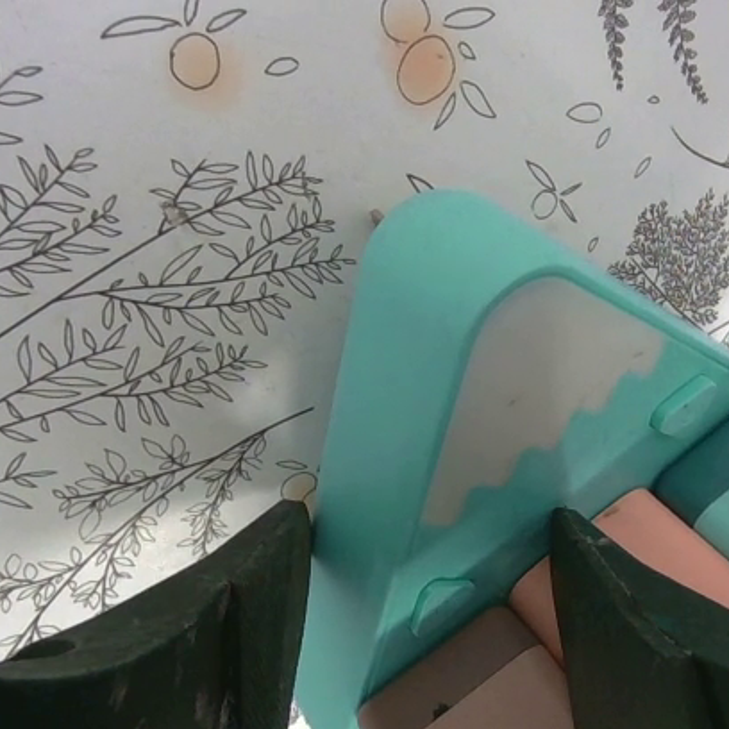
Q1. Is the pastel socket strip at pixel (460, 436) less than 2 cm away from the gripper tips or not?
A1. No

